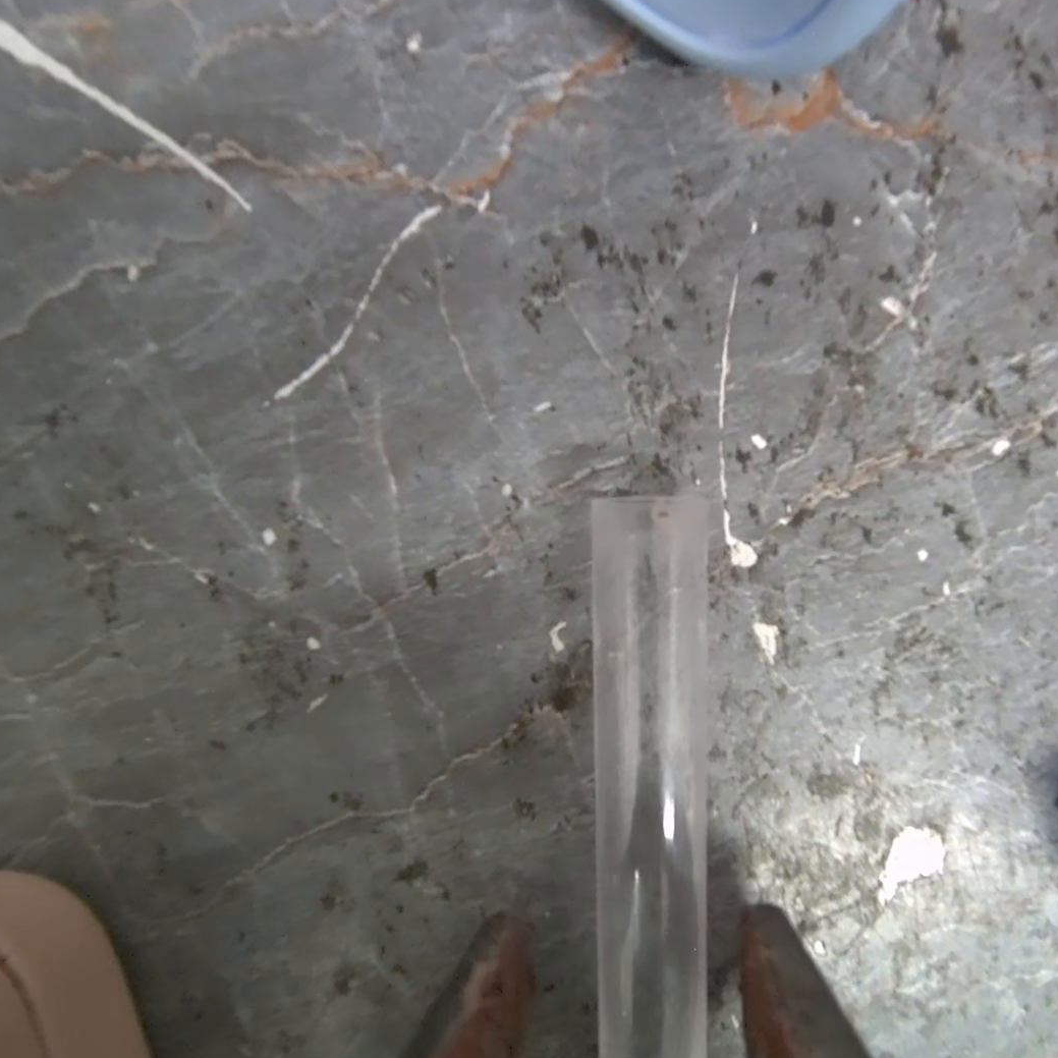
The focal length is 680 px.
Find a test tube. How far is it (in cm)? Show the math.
Pixel: (642, 1027)
Edge pixels: (597, 852), (705, 852)
Size in pixels = 705 - 597 = 108 px
Real size: about 1.6 cm
Distance from the camera = focal length * real size / size in pixels = 680 * 1.6 / 108 = 10.1 cm
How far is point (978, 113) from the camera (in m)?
0.10
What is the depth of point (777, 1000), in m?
0.07
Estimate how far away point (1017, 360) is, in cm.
10.3
